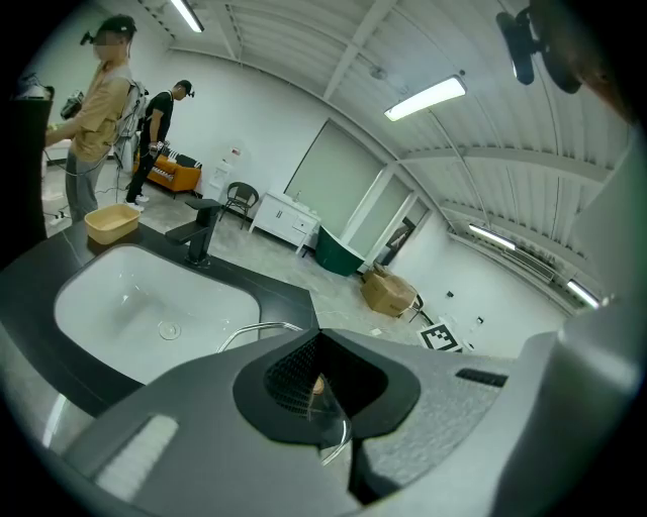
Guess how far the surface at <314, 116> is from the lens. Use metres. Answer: 2.36 m
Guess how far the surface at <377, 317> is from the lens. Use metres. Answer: 2.43 m
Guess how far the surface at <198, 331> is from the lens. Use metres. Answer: 0.27 m
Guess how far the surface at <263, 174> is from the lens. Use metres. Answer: 2.65 m
